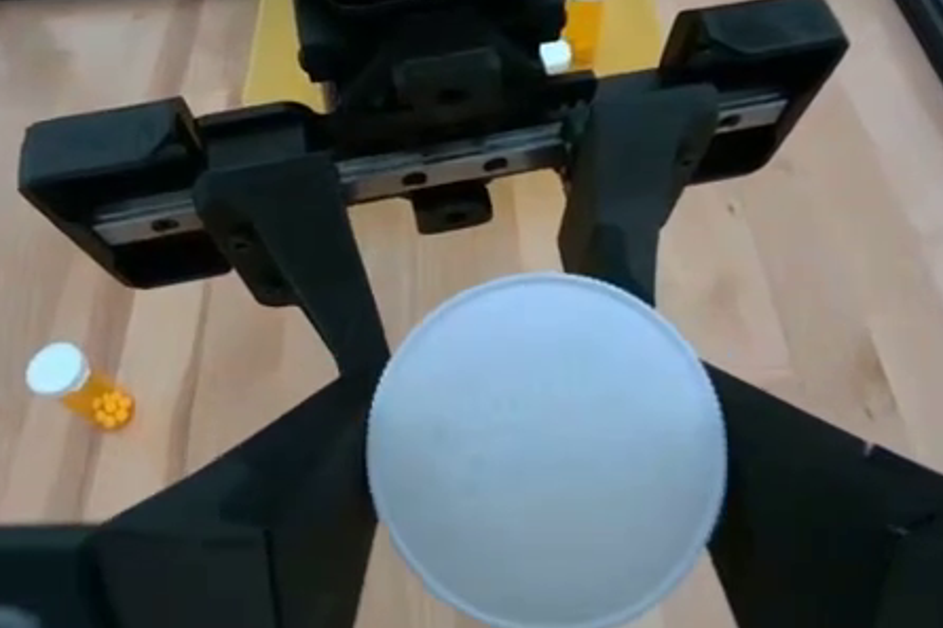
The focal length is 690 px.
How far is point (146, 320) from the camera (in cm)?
40.2
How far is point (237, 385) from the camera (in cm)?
37.8
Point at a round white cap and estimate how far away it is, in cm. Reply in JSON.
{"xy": [548, 423], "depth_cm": 8.4}
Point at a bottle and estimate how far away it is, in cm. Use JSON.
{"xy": [60, 377], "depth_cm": 32.0}
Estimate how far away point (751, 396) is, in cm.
8.9
